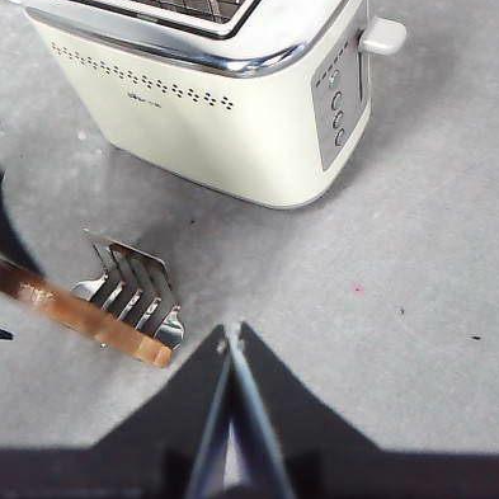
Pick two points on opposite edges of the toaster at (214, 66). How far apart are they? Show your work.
True size ≈ 23.6 cm
Endpoints: (61, 66), (368, 66)
Size in the image = 368 − 61 = 307 px
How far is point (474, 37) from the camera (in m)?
0.55
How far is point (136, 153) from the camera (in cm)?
52.8
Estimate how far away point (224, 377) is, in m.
0.10
